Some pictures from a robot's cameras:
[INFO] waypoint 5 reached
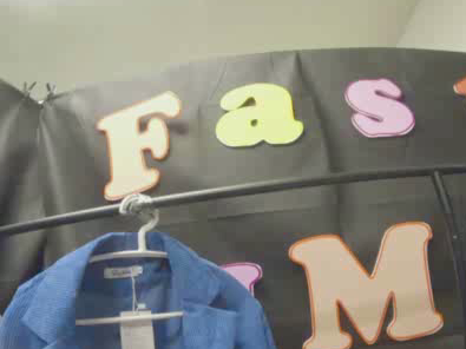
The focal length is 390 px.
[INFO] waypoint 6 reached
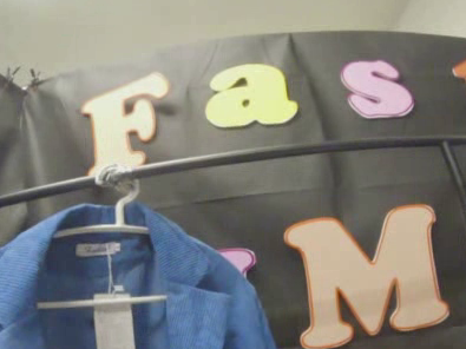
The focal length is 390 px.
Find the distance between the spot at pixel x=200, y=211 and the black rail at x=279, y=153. A straight line from the spot at pixel x=200, y=211 to the black rail at x=279, y=153 would be 418 mm long.
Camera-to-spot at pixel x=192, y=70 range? Along the camera's viewing axis, the spot at pixel x=192, y=70 is 1110 mm out.
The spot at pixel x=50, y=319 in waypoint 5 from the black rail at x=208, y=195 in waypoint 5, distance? Between the spot at pixel x=50, y=319 in waypoint 5 and the black rail at x=208, y=195 in waypoint 5, the distance is 294 mm.
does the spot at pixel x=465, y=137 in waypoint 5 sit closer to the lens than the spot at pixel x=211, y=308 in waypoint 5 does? No.
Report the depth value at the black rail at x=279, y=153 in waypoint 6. The camera depth at the black rail at x=279, y=153 in waypoint 6 is 499 mm.
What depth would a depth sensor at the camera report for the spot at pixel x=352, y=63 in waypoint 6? From where the picture was taken, the spot at pixel x=352, y=63 in waypoint 6 is about 1073 mm away.
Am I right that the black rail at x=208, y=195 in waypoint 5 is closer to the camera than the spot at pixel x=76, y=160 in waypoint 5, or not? Yes.
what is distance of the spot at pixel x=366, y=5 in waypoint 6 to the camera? Along the camera's viewing axis, the spot at pixel x=366, y=5 in waypoint 6 is 1591 mm out.
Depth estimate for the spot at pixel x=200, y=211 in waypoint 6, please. Looking through the camera, the spot at pixel x=200, y=211 in waypoint 6 is about 873 mm away.
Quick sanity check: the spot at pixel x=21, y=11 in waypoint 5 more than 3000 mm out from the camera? No.
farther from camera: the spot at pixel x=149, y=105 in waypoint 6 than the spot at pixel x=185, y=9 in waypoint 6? No.
